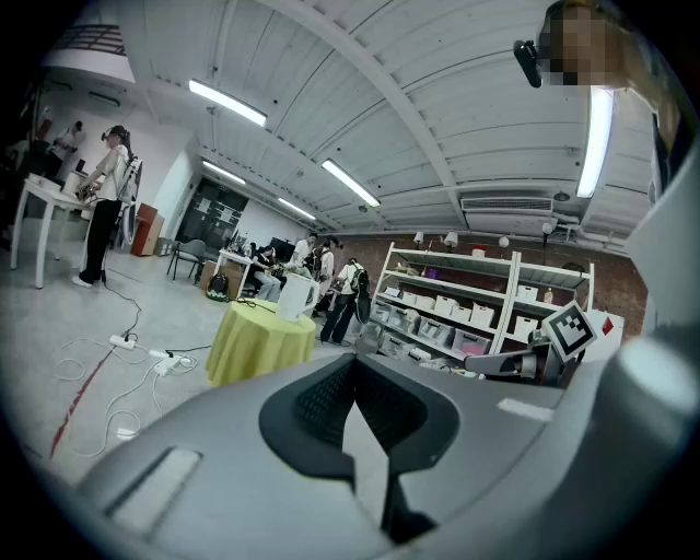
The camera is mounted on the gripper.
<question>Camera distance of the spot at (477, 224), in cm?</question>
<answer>The camera is 219.3 centimeters from the spot at (477, 224).</answer>
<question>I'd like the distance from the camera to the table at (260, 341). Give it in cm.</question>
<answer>Its depth is about 64.8 centimeters.</answer>
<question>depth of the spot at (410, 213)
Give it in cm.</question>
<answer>Somewhere near 333.0 centimeters.</answer>
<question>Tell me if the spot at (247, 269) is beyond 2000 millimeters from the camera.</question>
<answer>yes</answer>
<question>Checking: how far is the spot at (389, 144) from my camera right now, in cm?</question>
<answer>Roughly 182.6 centimeters.</answer>
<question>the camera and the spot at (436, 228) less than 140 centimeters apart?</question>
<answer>no</answer>
